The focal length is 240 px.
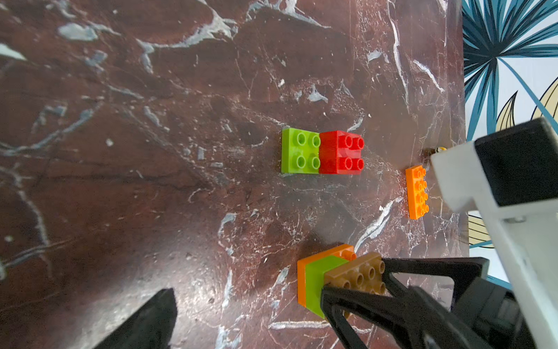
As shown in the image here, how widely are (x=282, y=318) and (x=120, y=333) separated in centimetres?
13.6

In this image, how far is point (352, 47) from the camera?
0.777ft

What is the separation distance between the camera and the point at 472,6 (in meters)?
0.502

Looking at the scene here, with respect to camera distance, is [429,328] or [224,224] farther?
[224,224]

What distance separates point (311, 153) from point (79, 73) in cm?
14.4

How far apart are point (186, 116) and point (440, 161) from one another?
0.141m

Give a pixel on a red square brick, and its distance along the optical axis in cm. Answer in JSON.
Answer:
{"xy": [341, 153], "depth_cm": 18.3}

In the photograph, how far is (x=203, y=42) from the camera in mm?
144

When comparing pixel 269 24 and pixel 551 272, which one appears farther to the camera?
pixel 269 24

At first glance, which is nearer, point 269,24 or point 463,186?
point 463,186

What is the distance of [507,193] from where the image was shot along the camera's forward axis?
3.90 inches

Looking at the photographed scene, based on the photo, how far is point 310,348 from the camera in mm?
204

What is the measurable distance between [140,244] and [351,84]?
0.219m

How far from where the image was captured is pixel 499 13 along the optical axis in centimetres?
46.7

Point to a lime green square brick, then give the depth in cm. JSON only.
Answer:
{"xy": [299, 150], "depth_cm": 18.0}

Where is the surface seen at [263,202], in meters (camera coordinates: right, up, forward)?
(-0.011, -0.019, 0.173)

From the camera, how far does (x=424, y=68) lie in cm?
35.1

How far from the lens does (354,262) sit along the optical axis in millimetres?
185

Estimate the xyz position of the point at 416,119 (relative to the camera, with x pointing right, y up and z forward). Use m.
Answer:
(0.201, 0.076, 0.333)
